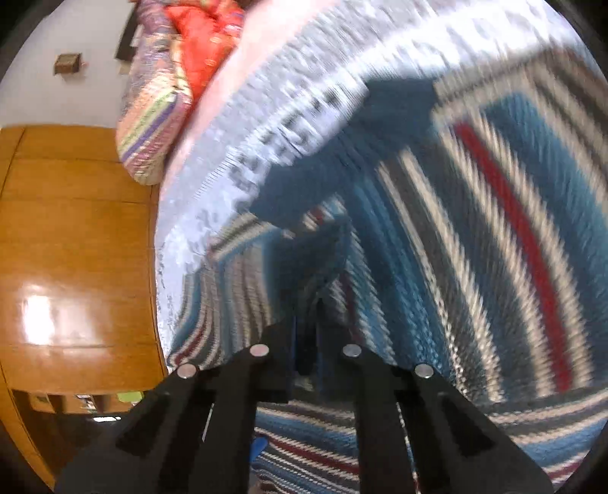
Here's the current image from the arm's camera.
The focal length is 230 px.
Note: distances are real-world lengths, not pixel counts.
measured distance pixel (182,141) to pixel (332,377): 71.4 cm
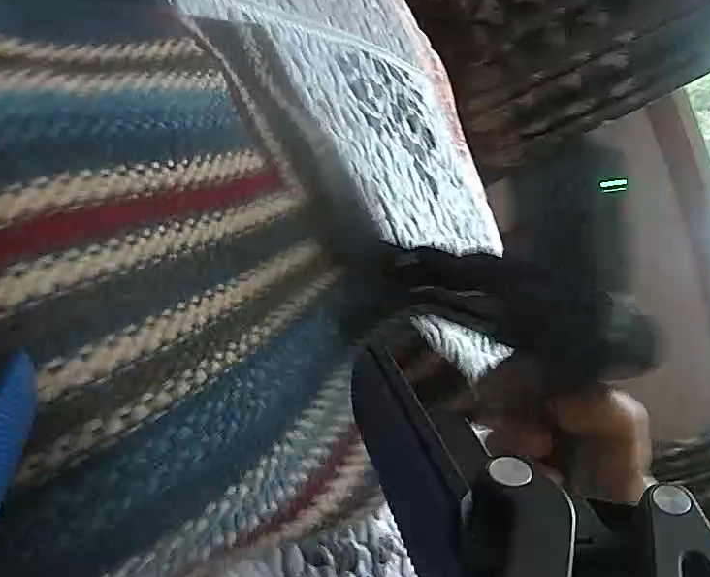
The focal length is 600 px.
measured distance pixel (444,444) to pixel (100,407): 10.0 cm
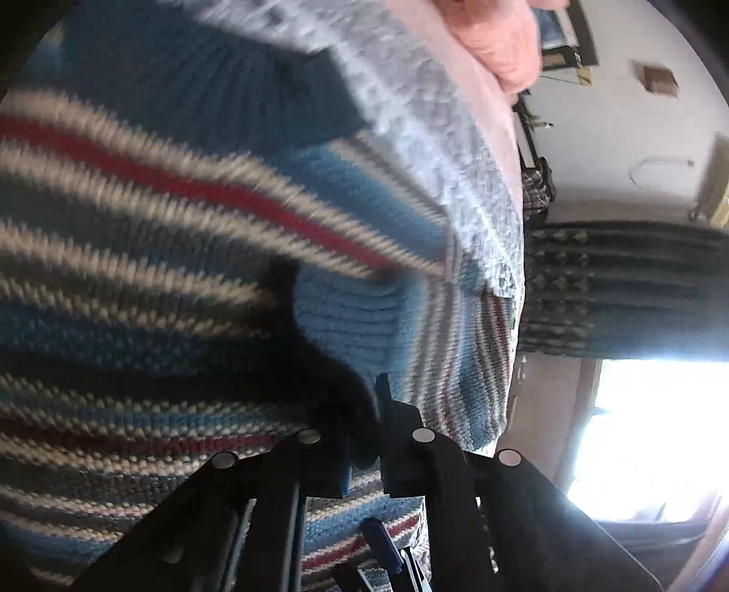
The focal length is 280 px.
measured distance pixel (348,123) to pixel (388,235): 7.0 cm
